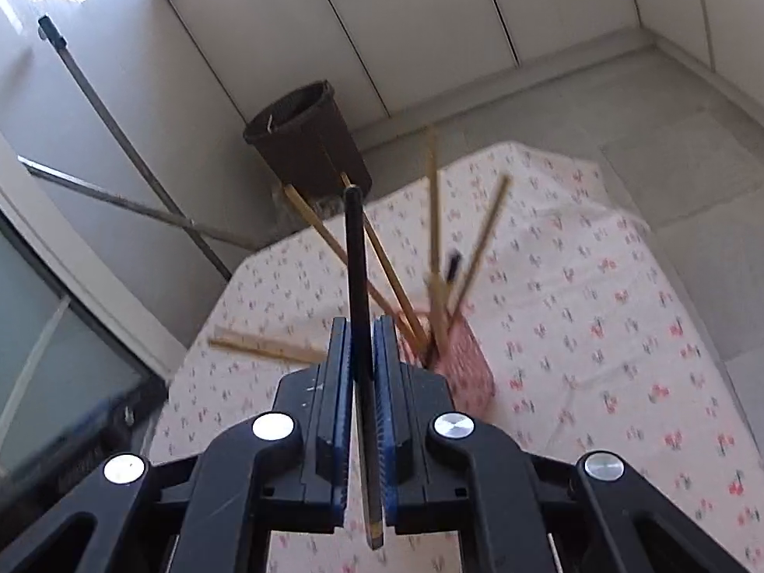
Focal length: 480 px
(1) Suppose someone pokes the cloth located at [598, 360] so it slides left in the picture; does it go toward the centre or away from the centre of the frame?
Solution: toward the centre
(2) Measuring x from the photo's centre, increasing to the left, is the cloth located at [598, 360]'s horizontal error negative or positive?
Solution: negative
